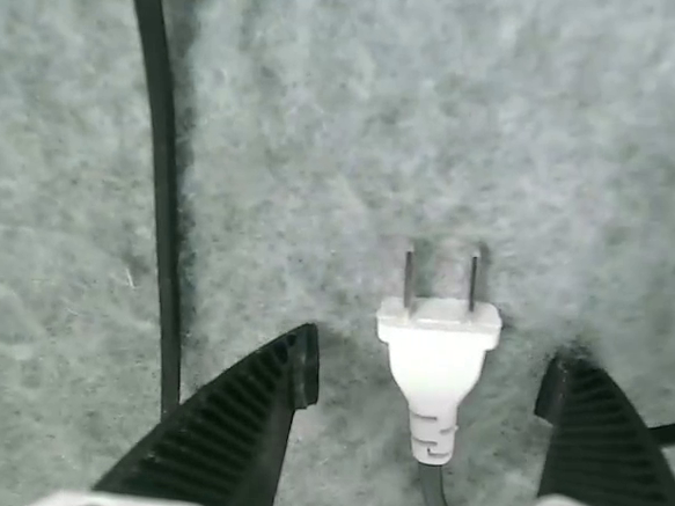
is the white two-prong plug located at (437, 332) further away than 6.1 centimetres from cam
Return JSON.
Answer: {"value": true}
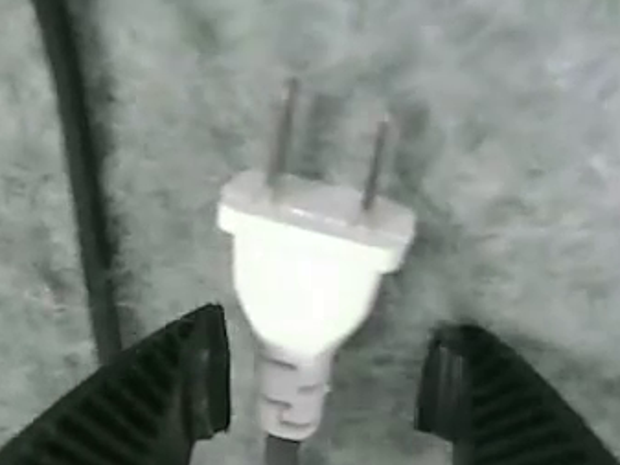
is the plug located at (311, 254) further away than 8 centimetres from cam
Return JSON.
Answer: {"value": true}
